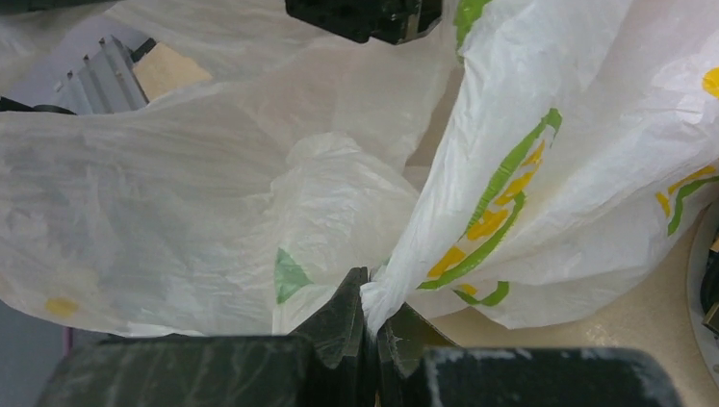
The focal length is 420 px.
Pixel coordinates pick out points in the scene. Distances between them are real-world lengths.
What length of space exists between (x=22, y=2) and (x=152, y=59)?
0.440 meters

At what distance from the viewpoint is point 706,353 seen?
0.198 m

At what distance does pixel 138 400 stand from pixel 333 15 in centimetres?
16.0

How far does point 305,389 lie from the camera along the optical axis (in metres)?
0.034

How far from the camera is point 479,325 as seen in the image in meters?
0.247

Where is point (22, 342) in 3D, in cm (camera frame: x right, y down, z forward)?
(-32.6, 13.4, 41.0)

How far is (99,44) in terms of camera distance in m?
0.526

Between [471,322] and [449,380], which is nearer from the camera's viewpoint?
[449,380]

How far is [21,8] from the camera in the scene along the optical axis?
0.319ft

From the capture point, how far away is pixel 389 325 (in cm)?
9.0

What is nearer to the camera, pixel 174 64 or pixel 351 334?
pixel 351 334

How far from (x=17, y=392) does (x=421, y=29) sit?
18.54 inches

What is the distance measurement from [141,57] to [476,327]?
1.701 ft

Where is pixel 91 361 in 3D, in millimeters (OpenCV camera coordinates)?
(-21, 12, 33)

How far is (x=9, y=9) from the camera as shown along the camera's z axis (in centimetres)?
9.6

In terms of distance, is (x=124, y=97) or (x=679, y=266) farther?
(x=124, y=97)

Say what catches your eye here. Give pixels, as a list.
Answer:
- bag (537, 164)

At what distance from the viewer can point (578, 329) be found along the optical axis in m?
0.228
